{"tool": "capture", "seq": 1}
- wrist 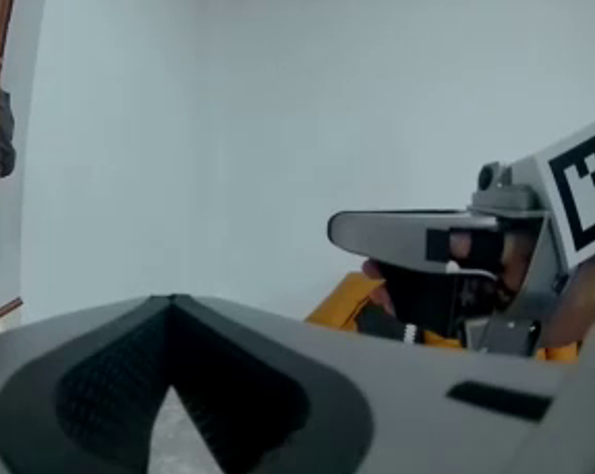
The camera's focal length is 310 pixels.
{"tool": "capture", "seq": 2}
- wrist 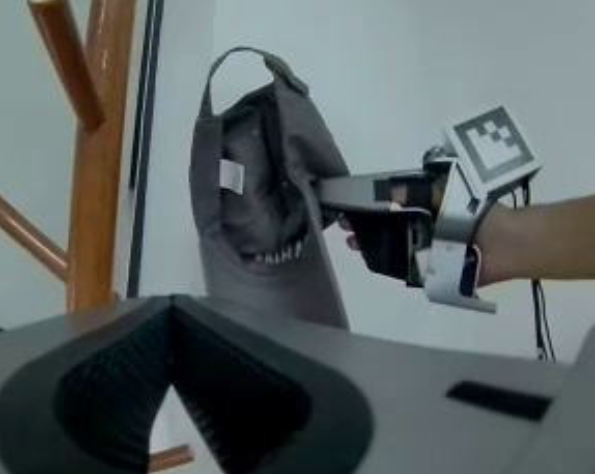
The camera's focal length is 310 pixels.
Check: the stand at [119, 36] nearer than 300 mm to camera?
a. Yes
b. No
a.
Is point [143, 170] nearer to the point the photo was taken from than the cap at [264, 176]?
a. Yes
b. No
b.
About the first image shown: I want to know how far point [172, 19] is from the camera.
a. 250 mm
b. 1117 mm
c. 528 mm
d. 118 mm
b.
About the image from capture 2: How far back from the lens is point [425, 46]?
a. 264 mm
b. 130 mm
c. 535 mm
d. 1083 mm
d.
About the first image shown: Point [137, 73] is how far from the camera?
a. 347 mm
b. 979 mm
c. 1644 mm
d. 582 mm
b.
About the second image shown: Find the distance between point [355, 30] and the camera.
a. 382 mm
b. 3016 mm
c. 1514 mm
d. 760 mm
d.
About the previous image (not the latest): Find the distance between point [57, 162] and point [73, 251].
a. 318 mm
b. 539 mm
a.
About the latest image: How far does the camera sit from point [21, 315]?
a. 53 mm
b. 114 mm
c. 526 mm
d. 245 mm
c.
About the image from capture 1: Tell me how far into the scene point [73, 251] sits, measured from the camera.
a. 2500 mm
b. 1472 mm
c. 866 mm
c.
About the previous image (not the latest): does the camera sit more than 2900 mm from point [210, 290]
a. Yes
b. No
b.
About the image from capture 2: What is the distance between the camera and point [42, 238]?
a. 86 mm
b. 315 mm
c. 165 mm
c.
